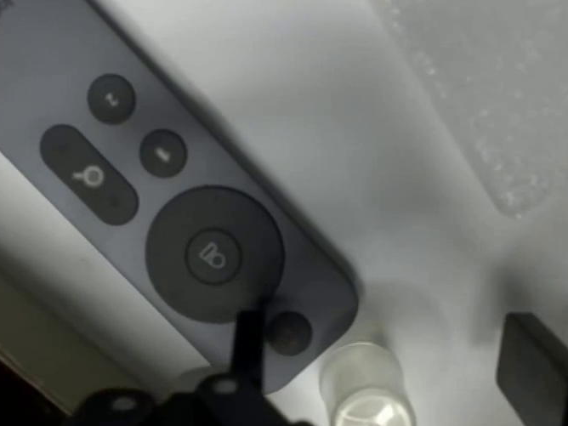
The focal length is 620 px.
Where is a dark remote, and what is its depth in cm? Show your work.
Pixel: (101, 137)
Opposite edges: (76, 228), (193, 114)
Size in pixels = sqrt((193 - 76)^2 + (228 - 114)^2) = 163 px
True size: about 4.5 cm
Depth = focal length * true size / size in pixels = 620 * 4.5 / 163 = 17.1 cm
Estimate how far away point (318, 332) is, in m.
0.178
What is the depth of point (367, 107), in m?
0.169
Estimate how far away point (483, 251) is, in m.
0.176
